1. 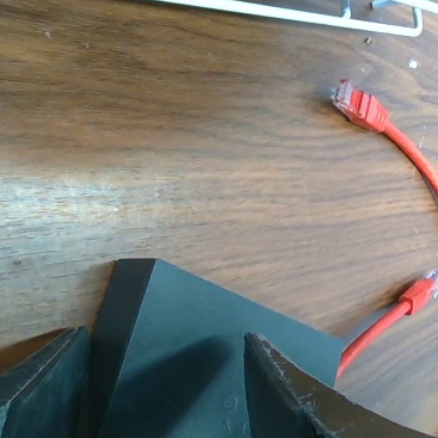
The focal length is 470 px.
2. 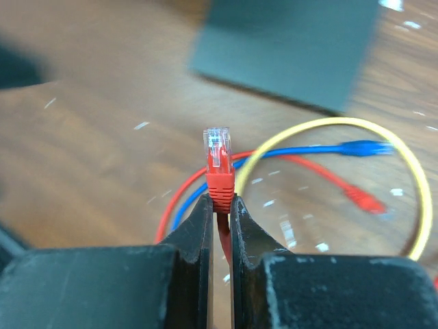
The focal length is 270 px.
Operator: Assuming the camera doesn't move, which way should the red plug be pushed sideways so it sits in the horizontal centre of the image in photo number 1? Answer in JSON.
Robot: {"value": "left"}
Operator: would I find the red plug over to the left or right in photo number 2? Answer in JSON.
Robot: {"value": "right"}
